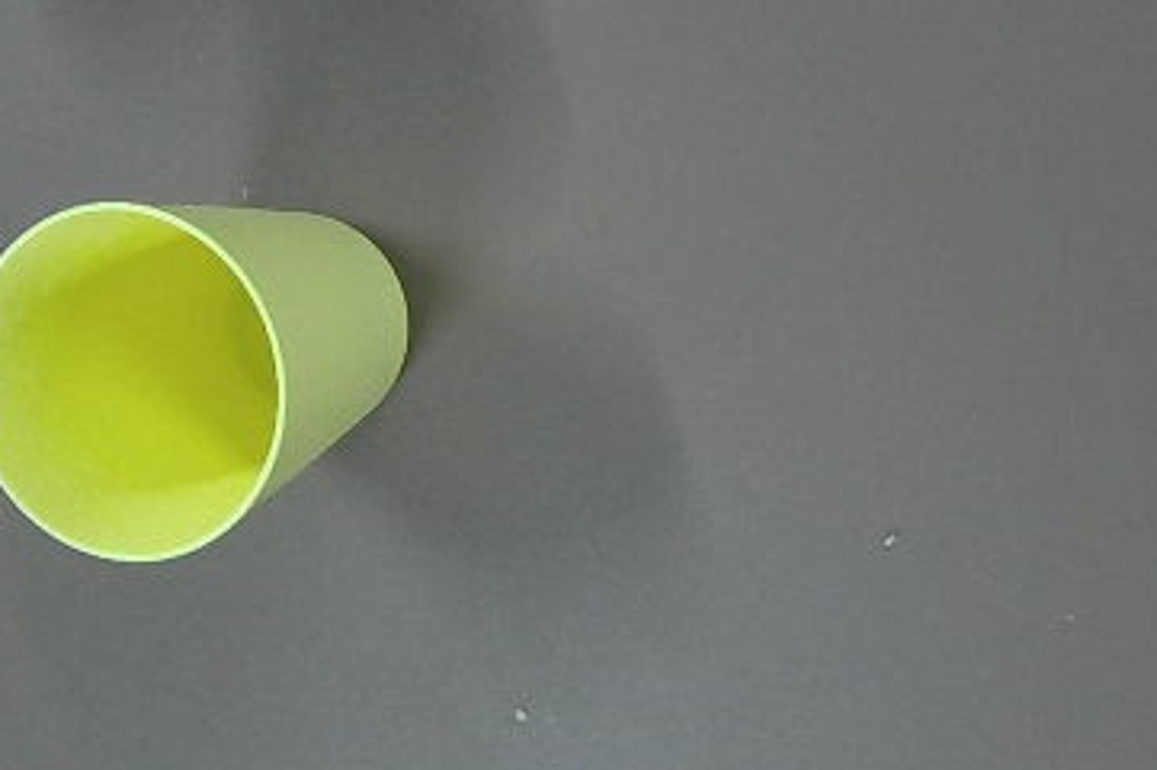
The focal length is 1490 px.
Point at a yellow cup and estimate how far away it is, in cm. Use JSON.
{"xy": [165, 376], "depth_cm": 37.3}
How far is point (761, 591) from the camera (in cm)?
37.1
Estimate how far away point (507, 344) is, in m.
0.381
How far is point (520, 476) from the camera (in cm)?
38.3
